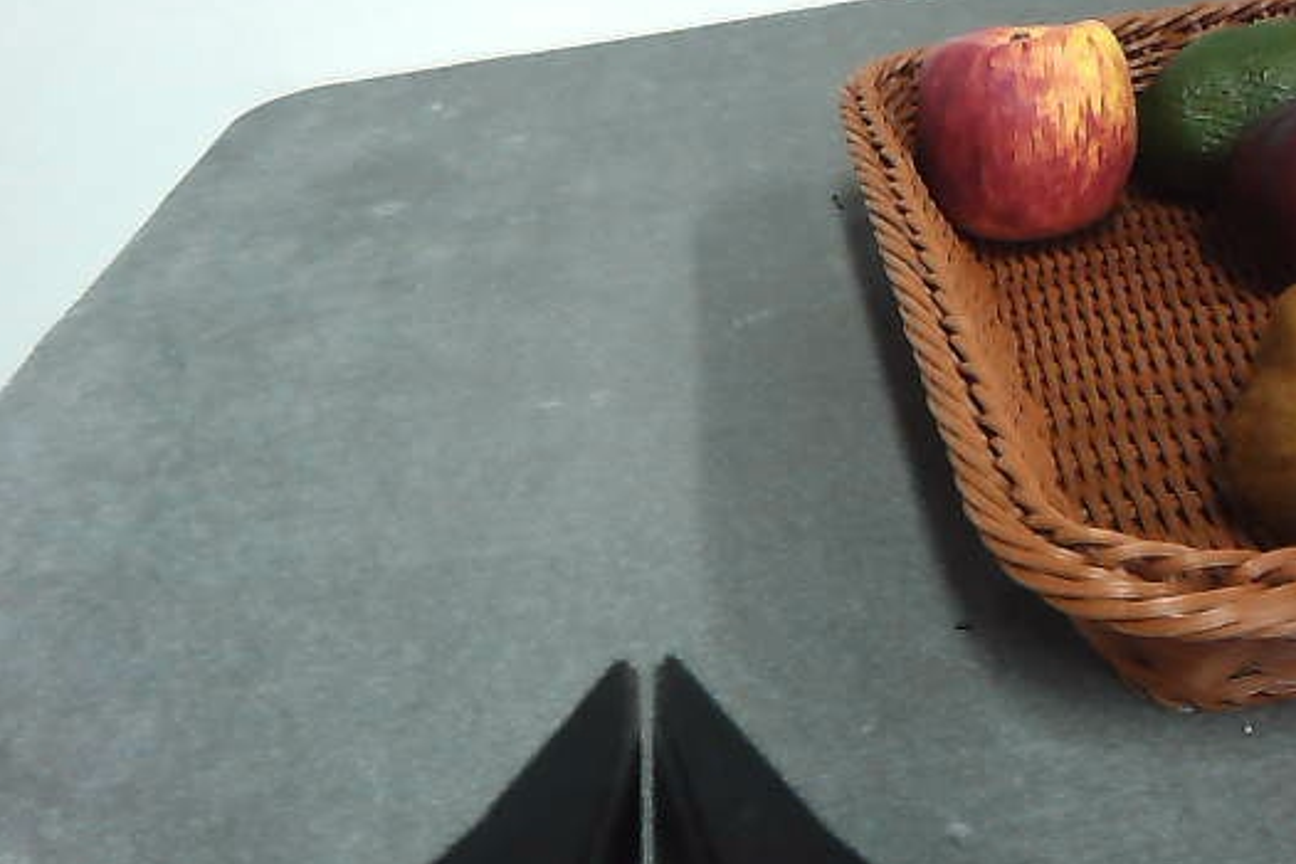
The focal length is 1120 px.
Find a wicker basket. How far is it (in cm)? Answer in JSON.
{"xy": [1082, 359], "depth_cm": 33.2}
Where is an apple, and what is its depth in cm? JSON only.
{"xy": [1028, 107], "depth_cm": 35.2}
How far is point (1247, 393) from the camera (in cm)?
26.3
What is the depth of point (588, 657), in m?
0.282
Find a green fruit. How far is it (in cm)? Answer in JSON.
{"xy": [1235, 75], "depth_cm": 36.5}
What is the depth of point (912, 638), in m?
0.270
